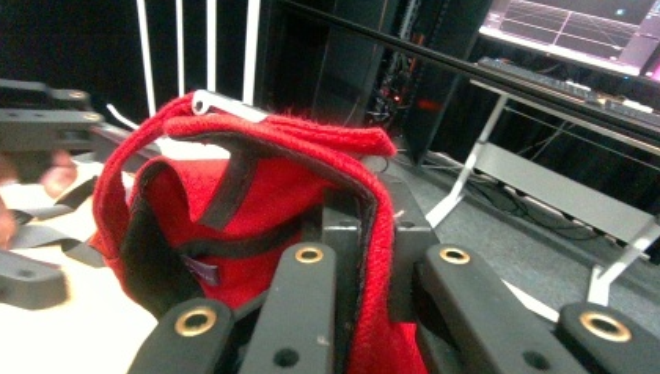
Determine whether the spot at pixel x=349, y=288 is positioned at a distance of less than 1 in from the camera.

no

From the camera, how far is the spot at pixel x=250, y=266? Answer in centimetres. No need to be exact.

16 cm

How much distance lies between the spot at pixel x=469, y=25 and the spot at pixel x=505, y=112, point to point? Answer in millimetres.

592 mm

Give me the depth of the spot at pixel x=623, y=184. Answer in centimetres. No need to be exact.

174 cm

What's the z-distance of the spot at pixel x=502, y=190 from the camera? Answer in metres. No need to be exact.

2.10 m

